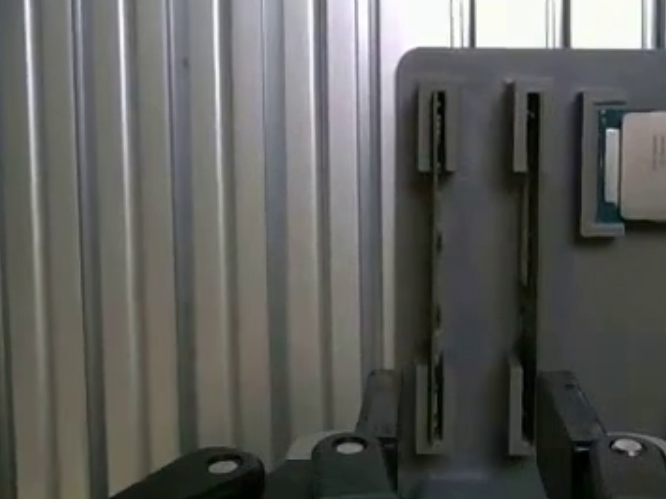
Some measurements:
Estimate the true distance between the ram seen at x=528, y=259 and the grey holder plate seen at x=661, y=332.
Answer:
0.07 metres.
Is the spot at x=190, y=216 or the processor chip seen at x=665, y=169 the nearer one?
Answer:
The processor chip seen at x=665, y=169.
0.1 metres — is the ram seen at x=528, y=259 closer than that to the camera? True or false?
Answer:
False.
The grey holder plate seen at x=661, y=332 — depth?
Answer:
0.30 metres.
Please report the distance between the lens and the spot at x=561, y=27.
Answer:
0.29 metres.
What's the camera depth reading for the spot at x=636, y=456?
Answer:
0.10 metres.
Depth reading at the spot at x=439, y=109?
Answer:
0.28 metres.
